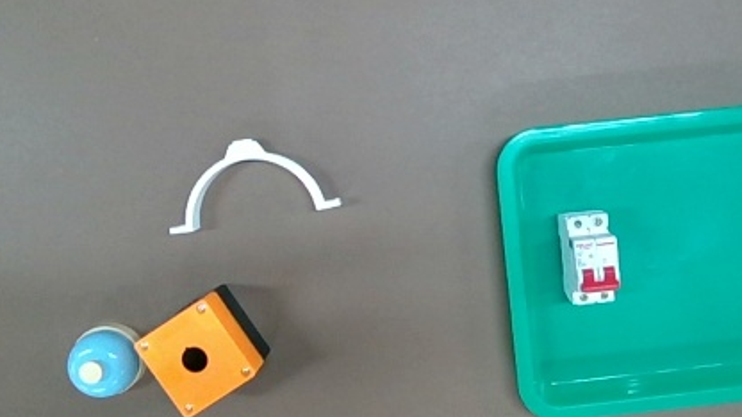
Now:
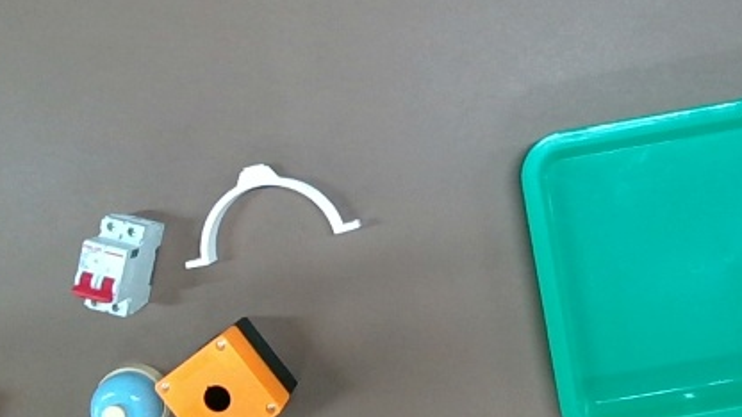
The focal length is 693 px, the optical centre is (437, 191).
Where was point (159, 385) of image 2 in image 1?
[138, 344]
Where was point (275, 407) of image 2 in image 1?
[250, 371]
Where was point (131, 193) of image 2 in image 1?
[120, 157]
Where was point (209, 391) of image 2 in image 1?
[187, 352]
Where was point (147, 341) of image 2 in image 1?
[127, 301]
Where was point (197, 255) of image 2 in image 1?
[181, 222]
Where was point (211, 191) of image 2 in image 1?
[199, 161]
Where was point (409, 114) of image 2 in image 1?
[394, 101]
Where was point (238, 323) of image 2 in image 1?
[217, 289]
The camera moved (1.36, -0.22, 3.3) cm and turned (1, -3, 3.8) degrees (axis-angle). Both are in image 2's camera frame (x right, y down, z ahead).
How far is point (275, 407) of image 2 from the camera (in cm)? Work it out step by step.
Match in image 1: (250, 371)
Lens distortion: small
Corrected for the turn = (250, 371) rotated by (-1, 3, -3.8) degrees = (300, 392)
Disparity in x = 300 − 275 = 25 px
Pixels from centre = 300 − 437 = -137 px
Depth = (focal length × move right − pixels from centre × move ahead) ÷ disparity = (693 × 1.36 − (-137) × 3.3) ÷ 25 = (942.48 − (-452.1)) ÷ 25 = 1394.58 ÷ 25 = 55.8 cm
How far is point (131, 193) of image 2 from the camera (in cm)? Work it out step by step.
Match in image 1: (120, 157)
Lens distortion: small
Corrected for the turn = (120, 157) rotated by (-1, 3, -3.8) degrees = (162, 189)
Disparity in x = 162 − 131 = 31 px
Pixels from centre = 162 − 437 = -275 px
Depth = (focal length × move right − pixels from centre × move ahead) ÷ disparity = (693 × 1.36 − (-275) × 3.3) ÷ 31 = (942.48 − (-907.5)) ÷ 31 = 1849.98 ÷ 31 = 59.7 cm
